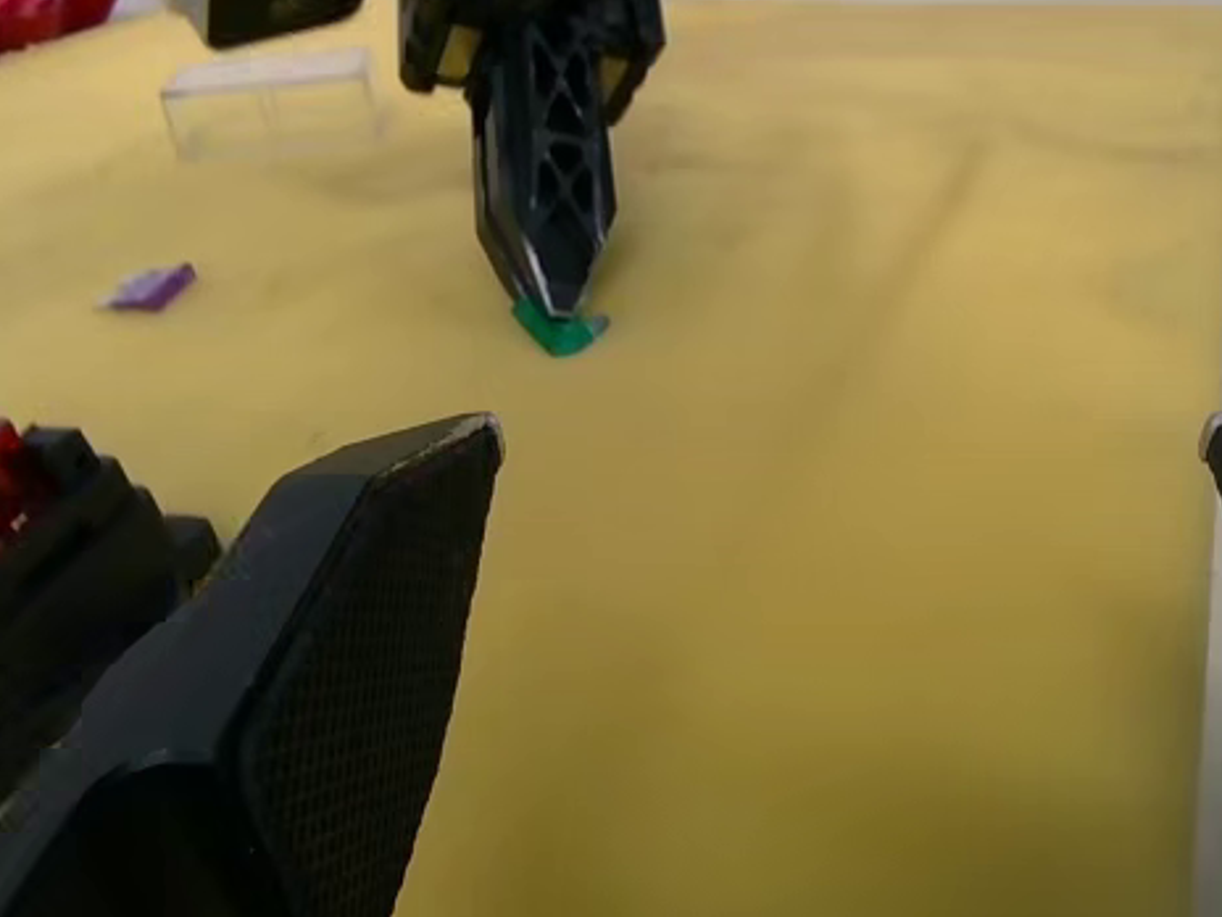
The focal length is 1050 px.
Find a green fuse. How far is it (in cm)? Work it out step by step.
Position in the image: (572, 335)
Edge pixels: (521, 323), (593, 340)
Size in pixels = sqrt((593 - 521)^2 + (340 - 323)^2) = 74 px
Real size: about 1.7 cm
Distance = focal length * real size / size in pixels = 1050 * 1.7 / 74 = 24.1 cm
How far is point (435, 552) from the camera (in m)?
0.084
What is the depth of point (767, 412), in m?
0.201
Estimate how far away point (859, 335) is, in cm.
22.4
